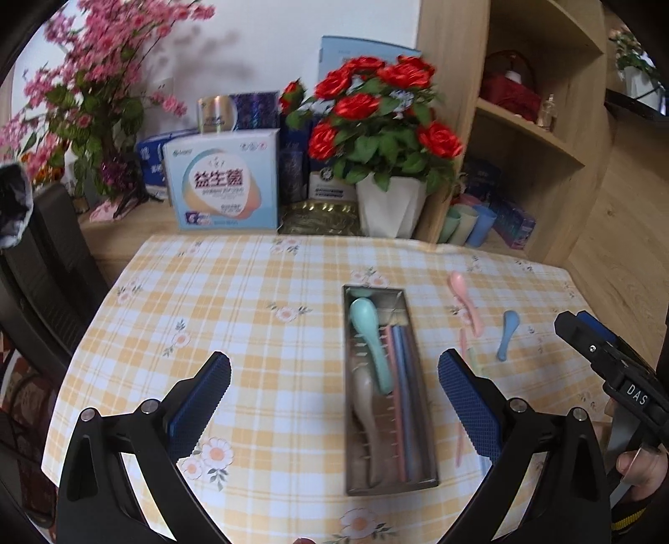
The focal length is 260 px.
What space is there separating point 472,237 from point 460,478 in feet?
1.966

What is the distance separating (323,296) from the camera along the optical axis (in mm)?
423

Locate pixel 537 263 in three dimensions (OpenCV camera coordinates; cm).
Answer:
(59.6, -4.3, 57.6)

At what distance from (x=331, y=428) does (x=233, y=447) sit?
116 millimetres

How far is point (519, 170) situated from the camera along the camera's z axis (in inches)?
25.93

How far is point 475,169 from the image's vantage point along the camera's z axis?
0.687 metres

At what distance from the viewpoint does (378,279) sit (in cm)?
46.7

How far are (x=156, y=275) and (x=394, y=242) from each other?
50.2cm

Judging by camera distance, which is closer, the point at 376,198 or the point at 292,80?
the point at 376,198

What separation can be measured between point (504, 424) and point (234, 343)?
34.3 centimetres

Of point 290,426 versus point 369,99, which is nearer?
point 290,426

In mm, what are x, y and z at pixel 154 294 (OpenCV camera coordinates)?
(-319, 30, 382)

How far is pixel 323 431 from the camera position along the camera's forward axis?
258 mm

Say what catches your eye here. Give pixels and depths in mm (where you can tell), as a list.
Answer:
- dark chair (46, 268)
- long metal tray (423, 402): 257 mm
- teal spoon (370, 339): 345 mm
- beige spoon (365, 419): 271 mm

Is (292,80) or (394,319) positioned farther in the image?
(292,80)

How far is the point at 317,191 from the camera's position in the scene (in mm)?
744

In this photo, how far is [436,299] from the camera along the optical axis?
441 millimetres

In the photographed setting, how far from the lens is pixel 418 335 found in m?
0.376
